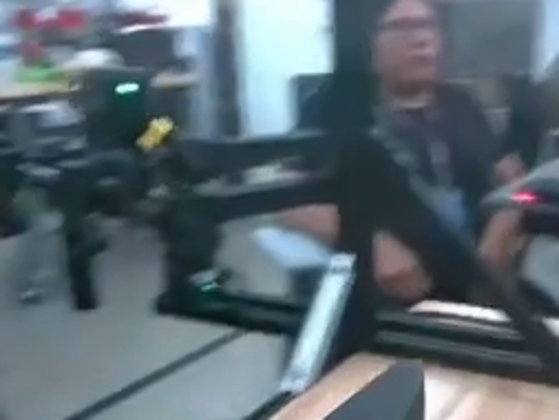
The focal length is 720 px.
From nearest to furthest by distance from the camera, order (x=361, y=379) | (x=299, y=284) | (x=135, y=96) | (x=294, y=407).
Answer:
(x=294, y=407) → (x=361, y=379) → (x=135, y=96) → (x=299, y=284)

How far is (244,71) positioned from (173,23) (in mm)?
470

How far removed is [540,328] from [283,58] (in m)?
3.565

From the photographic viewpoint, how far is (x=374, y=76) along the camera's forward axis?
2.271 ft

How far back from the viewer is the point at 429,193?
0.698 meters

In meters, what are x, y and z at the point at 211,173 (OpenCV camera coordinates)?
(-0.074, -0.041, 0.868)

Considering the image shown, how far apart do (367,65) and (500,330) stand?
12.63 inches

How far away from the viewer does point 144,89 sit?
823 millimetres

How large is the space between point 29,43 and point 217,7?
100.2 cm

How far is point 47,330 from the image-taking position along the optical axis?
3.219 metres

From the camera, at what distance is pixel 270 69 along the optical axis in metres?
4.126

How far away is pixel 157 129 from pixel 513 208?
68.1 centimetres

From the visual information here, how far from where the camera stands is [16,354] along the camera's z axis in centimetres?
300.5

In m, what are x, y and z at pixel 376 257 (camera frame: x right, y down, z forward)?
(0.101, 0.049, 0.740)

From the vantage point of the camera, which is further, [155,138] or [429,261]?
[155,138]

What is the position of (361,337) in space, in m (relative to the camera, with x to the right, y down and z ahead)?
(0.088, 0.136, 0.761)

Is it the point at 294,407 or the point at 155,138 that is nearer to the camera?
the point at 294,407

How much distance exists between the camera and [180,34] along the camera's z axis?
425.4 centimetres

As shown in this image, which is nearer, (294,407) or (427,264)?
(294,407)

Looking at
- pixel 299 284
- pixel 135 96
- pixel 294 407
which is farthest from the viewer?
pixel 299 284

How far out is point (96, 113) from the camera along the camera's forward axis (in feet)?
2.622

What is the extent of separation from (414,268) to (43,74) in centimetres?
371.3

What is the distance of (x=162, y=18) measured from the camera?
14.012 ft
